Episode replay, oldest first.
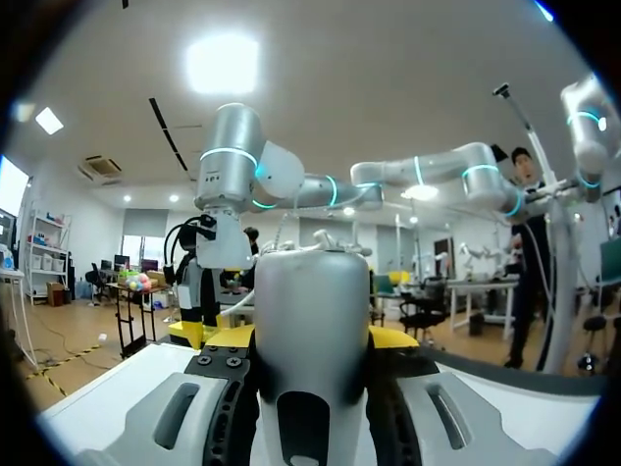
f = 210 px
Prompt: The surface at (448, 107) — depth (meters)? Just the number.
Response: 1.60

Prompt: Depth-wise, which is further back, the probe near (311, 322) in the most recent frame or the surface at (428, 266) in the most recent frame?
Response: surface at (428, 266) in the most recent frame

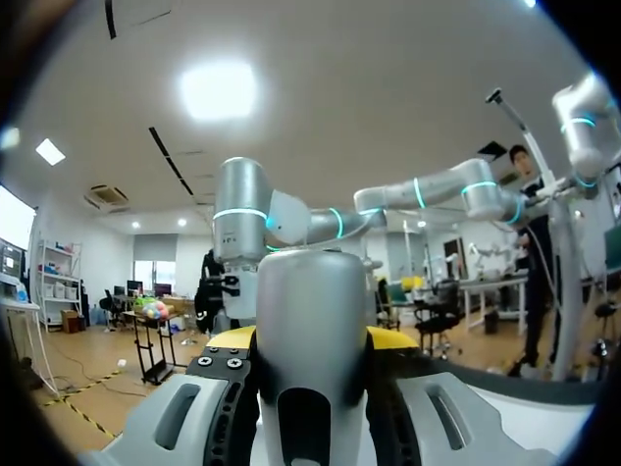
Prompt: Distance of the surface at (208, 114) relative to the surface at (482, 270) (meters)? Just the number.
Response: 4.38

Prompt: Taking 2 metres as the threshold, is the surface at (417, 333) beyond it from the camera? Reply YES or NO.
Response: YES

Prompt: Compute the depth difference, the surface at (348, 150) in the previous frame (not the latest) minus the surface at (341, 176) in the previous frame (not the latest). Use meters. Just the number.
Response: -0.74

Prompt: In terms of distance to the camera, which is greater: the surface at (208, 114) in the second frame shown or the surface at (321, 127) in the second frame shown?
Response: surface at (321, 127) in the second frame shown

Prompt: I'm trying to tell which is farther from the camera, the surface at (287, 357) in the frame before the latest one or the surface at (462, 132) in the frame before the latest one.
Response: surface at (462, 132) in the frame before the latest one

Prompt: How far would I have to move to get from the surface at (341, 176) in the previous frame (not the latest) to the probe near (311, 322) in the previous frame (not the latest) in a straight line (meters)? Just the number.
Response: 3.60

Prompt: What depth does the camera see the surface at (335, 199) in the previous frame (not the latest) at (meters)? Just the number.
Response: 0.57

